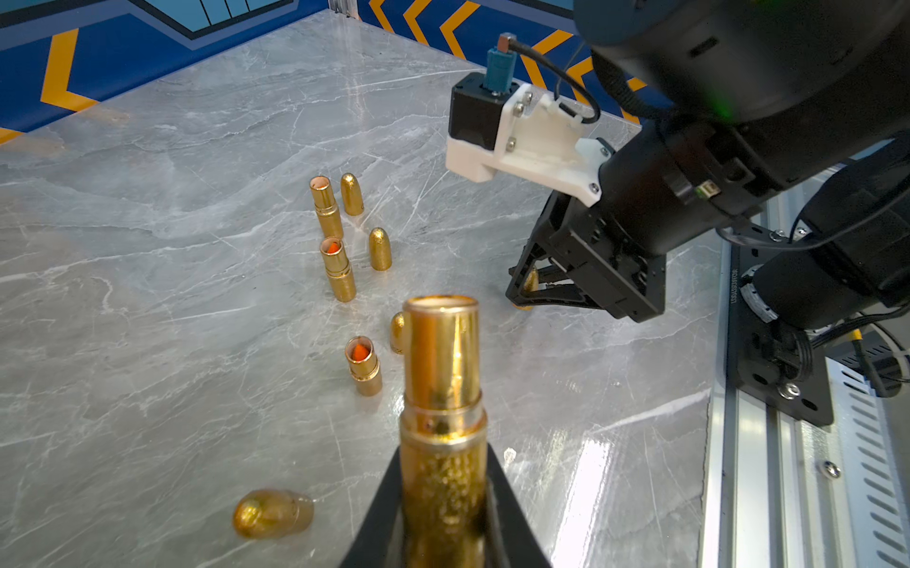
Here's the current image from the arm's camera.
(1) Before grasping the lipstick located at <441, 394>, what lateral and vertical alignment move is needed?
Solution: 0.0 inches left, 1.6 inches up
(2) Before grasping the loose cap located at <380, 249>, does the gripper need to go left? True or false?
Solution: true
